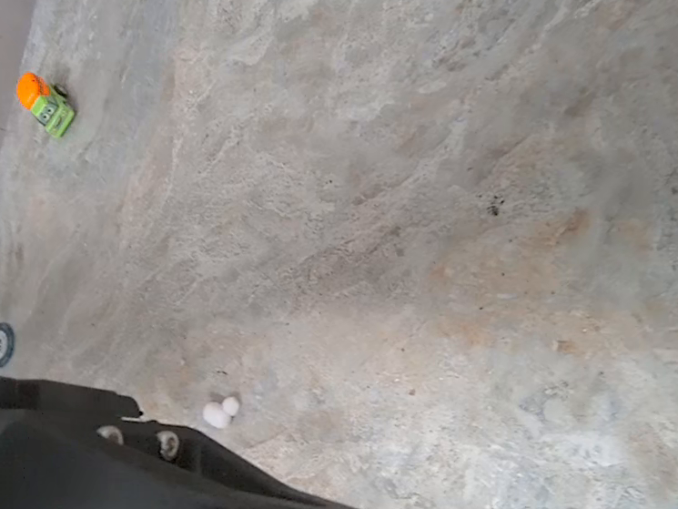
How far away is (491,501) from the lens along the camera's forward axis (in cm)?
32.4

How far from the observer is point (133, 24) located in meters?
0.569

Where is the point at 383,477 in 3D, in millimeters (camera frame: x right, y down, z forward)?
(26, 128, 356)

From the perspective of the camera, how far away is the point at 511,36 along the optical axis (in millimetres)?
389

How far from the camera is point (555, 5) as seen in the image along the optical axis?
38.1 centimetres

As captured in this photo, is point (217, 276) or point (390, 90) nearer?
point (390, 90)

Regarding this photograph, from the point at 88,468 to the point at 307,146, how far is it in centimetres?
34.8

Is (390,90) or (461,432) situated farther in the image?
(390,90)

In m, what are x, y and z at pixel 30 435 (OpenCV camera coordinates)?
(-0.061, 0.034, 0.114)

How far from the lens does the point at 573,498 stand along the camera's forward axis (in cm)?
30.7

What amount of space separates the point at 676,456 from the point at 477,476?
9.7 centimetres

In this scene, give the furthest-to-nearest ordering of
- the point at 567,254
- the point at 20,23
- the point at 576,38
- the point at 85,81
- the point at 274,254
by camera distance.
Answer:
the point at 20,23 → the point at 85,81 → the point at 274,254 → the point at 576,38 → the point at 567,254

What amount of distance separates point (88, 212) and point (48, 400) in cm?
43.9

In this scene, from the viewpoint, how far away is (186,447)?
0.157 m

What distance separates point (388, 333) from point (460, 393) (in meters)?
0.057

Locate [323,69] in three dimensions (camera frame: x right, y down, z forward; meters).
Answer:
(-0.014, -0.116, 0.452)

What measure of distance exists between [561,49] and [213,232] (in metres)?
0.256

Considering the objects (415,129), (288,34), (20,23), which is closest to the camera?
(415,129)

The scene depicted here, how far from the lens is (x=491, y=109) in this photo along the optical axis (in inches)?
15.09

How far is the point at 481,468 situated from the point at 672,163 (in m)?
0.175

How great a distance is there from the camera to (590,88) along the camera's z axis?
359 mm

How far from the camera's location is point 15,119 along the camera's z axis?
24.78 inches

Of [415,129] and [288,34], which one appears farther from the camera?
[288,34]
